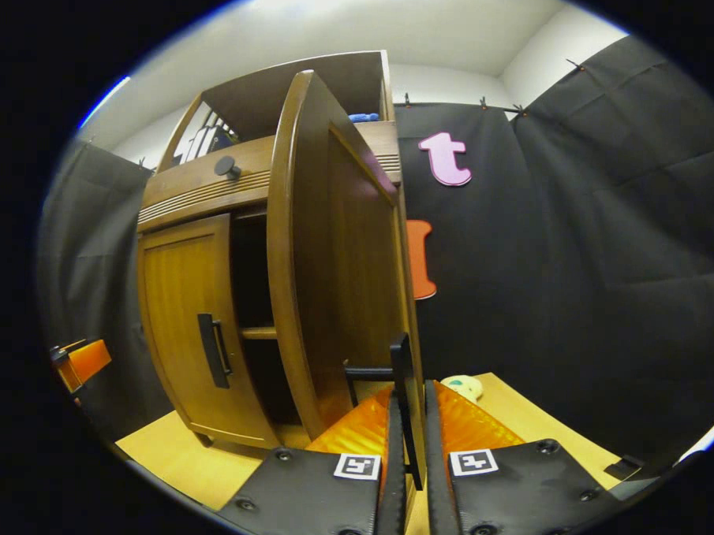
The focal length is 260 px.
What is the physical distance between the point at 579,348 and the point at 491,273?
1.670ft

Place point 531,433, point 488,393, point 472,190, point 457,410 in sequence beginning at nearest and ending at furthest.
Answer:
point 457,410, point 531,433, point 488,393, point 472,190

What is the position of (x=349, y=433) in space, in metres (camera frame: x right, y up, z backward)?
(-0.007, -0.076, -0.083)

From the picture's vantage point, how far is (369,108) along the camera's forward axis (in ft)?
2.337

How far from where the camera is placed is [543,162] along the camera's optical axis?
2.639 feet

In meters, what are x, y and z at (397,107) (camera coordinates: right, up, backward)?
(0.148, 0.883, -0.984)

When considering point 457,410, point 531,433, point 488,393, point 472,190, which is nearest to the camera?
point 457,410

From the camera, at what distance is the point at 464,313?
85.9cm

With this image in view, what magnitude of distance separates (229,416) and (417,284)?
2.477ft

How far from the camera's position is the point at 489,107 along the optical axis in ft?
3.051

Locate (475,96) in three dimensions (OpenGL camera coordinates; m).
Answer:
(0.579, 1.091, -0.969)

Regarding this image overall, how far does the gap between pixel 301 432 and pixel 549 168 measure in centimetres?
135.8

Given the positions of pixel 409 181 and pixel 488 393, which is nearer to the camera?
pixel 488 393

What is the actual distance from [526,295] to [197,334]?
3.429ft

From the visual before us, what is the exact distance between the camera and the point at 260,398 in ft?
1.254

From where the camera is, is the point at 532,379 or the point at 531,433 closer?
the point at 531,433

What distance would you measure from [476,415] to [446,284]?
0.841 metres

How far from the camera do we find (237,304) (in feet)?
1.298

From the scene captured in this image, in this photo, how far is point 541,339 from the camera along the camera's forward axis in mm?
777

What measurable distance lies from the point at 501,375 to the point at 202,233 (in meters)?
1.102

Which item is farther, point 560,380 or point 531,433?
point 560,380

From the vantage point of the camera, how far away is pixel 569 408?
0.591 meters

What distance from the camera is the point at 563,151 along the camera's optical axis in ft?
2.242
